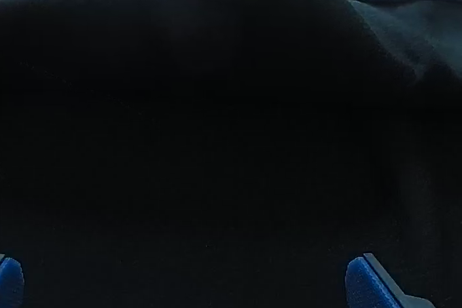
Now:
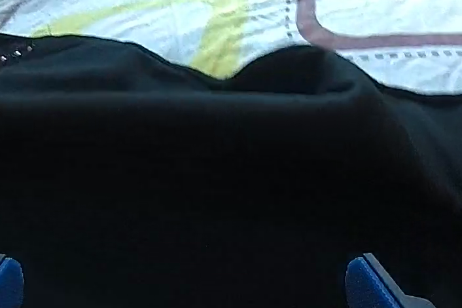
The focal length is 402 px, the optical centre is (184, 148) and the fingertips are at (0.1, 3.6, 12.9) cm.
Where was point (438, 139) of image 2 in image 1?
[386, 19]
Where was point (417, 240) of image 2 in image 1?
[378, 122]
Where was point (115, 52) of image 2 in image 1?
out of view
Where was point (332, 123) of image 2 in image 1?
out of view
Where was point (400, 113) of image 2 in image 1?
out of view
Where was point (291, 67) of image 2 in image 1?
out of view
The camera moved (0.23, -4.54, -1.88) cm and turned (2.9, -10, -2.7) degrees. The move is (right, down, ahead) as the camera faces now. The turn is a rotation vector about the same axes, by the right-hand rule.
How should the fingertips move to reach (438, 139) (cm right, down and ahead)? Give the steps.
Same point in image 1: (386, 19)
Lens distortion: too large to triangulate
Depth ~ 17.5 cm
Right of the camera ~ 12.9 cm
Down from the camera ~ -0.4 cm
Offset = (right, down, depth) - fingertips = (12.9, -0.4, 17.5) - (0.1, 3.6, 12.9) = (12.8, -4.0, 4.6) cm
If I closed now, would that point be between the fingertips? no
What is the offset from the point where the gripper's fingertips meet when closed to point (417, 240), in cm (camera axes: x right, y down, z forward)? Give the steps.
Same point in image 1: (378, 122)
Lens distortion: too large to triangulate
Depth ~ 16.8 cm
Right of the camera ~ 11.3 cm
Down from the camera ~ 4.5 cm
Offset = (right, down, depth) - fingertips = (11.3, 4.5, 16.8) - (0.1, 3.6, 12.9) = (11.2, 0.9, 3.9) cm
If I closed now, would that point be between the fingertips? no
